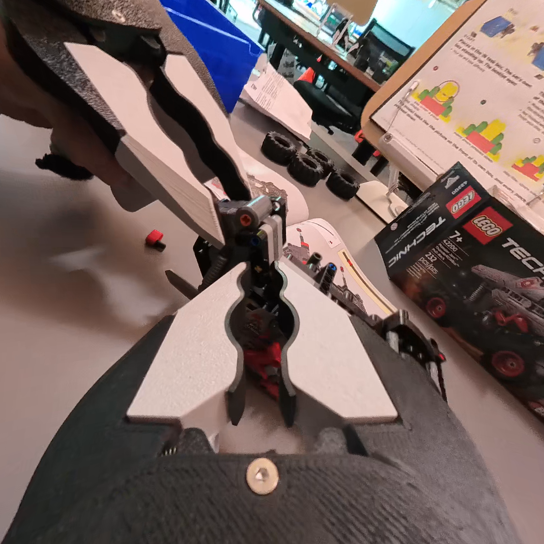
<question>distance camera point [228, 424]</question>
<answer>16.3cm.</answer>
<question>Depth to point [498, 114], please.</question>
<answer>39.6cm.</answer>
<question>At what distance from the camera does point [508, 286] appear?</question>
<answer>30.3cm.</answer>
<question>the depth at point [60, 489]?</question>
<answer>4.7cm.</answer>
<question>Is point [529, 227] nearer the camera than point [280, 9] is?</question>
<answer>Yes.</answer>
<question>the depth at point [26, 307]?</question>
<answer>15.3cm.</answer>
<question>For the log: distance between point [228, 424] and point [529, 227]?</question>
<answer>33.5cm.</answer>
